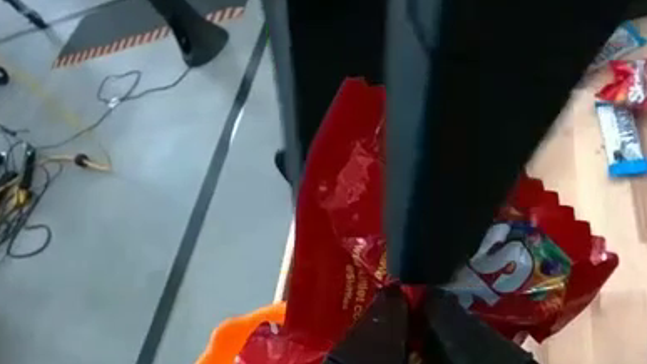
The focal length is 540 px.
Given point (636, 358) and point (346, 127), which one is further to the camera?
point (636, 358)

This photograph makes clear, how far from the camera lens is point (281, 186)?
1954 mm

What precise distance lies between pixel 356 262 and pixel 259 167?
6.517 feet

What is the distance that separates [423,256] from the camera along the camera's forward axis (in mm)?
83

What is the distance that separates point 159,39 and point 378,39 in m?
3.19

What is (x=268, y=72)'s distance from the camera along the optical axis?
2427 millimetres

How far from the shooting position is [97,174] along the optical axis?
257.2cm

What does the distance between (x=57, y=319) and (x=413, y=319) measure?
2.31m

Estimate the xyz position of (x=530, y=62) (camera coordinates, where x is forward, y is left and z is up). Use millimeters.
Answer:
(74, -29, 16)

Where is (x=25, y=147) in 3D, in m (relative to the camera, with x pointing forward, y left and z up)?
(2.918, 1.526, 0.171)

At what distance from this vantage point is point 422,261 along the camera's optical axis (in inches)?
3.28

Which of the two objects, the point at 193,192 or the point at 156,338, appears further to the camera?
the point at 193,192

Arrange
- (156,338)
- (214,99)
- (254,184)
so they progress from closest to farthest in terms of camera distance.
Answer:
(156,338) < (254,184) < (214,99)

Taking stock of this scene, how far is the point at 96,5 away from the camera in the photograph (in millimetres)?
3786

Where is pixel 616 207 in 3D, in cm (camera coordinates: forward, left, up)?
(46.3, -26.1, -2.3)

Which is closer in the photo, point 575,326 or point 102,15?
point 575,326

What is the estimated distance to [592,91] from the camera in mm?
549

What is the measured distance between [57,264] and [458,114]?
2.53 m

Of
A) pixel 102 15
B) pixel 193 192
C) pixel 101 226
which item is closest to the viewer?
pixel 193 192

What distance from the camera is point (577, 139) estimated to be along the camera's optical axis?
0.52 m

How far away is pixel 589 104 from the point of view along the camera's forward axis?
0.54 metres

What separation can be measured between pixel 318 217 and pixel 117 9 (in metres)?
3.87
